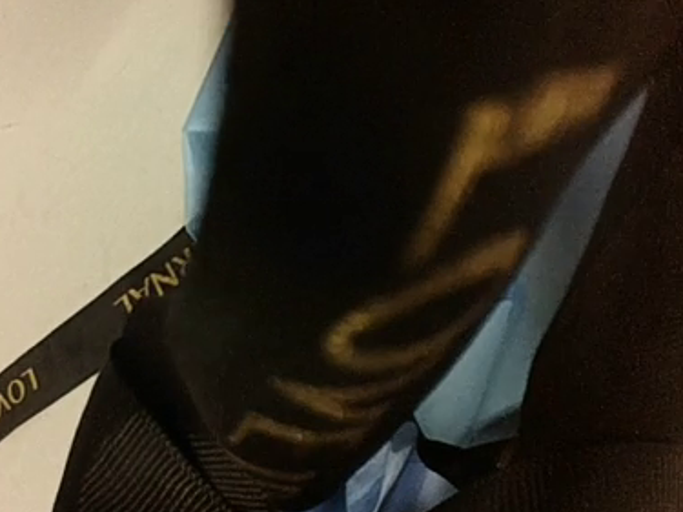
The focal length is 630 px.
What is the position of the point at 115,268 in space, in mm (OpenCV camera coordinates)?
(-83, 5, 220)

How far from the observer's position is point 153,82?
23.5cm

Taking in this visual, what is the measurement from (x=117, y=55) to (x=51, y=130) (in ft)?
0.14

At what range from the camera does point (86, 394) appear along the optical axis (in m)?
0.21

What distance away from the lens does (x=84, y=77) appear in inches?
9.77

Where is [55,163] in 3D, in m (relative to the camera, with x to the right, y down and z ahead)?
(-0.119, -0.039, 0.242)

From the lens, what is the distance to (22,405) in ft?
0.72

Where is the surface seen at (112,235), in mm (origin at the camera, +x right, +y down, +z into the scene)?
(-86, -7, 224)

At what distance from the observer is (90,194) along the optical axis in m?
0.23

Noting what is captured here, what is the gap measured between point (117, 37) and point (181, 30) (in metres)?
0.03

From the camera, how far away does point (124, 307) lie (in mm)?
215

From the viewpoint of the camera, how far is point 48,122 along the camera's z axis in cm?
24.9

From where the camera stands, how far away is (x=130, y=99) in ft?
0.78

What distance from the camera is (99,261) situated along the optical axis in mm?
223
